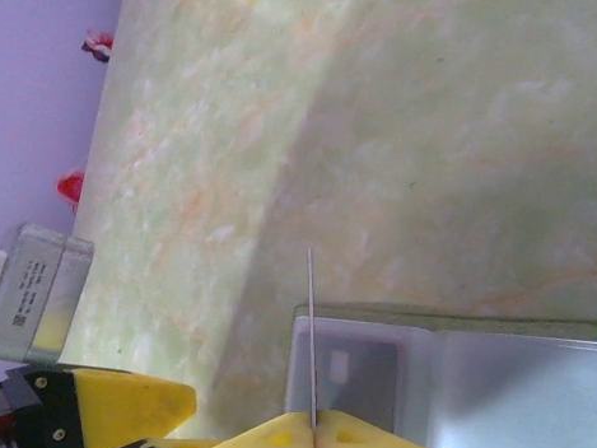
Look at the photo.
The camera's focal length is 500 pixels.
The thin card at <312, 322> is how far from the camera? approx. 0.193 m
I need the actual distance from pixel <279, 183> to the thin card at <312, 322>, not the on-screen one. approx. 0.082 m
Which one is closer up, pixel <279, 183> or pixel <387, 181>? pixel <387, 181>
